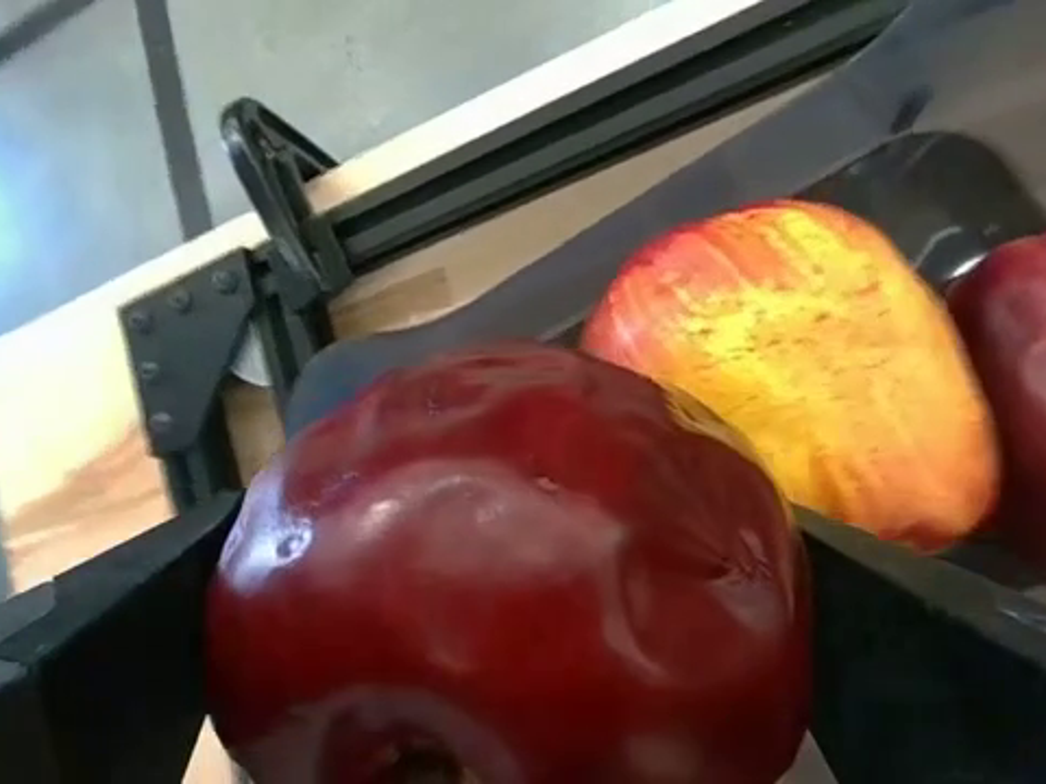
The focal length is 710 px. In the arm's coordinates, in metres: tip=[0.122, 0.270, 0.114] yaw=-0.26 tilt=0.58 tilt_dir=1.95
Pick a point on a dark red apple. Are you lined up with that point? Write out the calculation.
Dark red apple: pixel (1038, 301)
Where the gripper would land: (496, 521)
Error right in the picture ≈ 0.094 m
Error up in the picture ≈ 0.042 m
Picture right, in the arm's axes = (cos(yaw), sin(yaw)) = (cos(-0.26), sin(-0.26)) = (0.966, -0.257)
Picture up, in the arm's axes = (-sin(yaw), cos(yaw)) = (0.257, 0.966)
Move = error right · picture right + error up · picture up = 0.094 · (0.966, -0.257) + 0.042 · (0.257, 0.966) = (0.102, 0.016) m
Goal = tip + move = (0.122, 0.270) + (0.102, 0.016) = (0.224, 0.286) m
Length of the move = √(0.102² + 0.016²) = 0.103 m
Lined up (within 0.02 m)? 0.103 ≥ 0.02, so no
